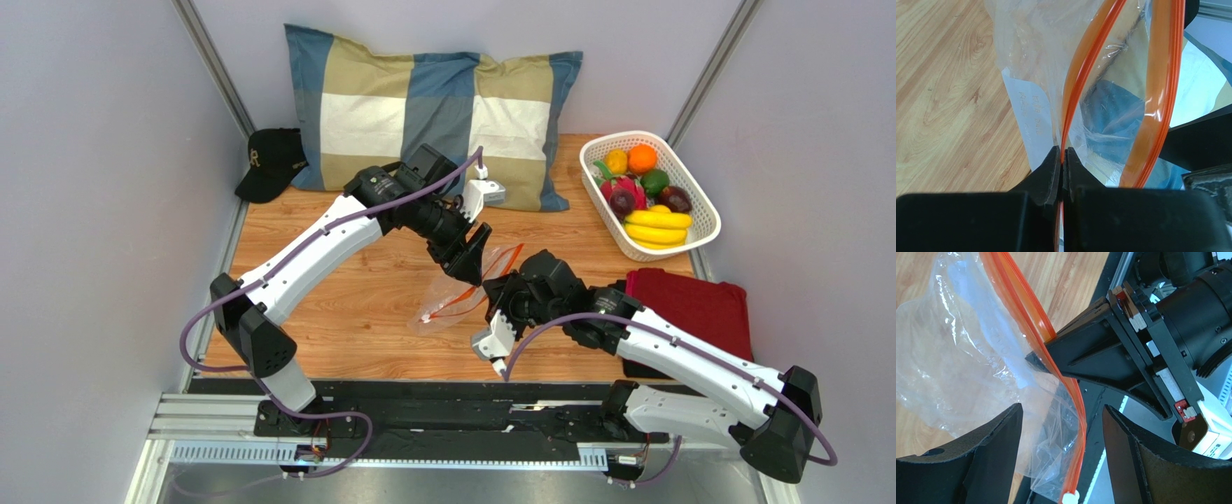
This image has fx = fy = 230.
How far sideways must you move the gripper to be aligned with the bag at (x=941, y=367)? No need to be exact. Reply in plain English.
For the bag at (x=941, y=367): 0.18 m left.

Ignoring left-right and up-down, how far ahead of the fingers along the tool axis is the bag at (x=941, y=367)? No need to be exact. Reply in plain English.
Something like 0.14 m.

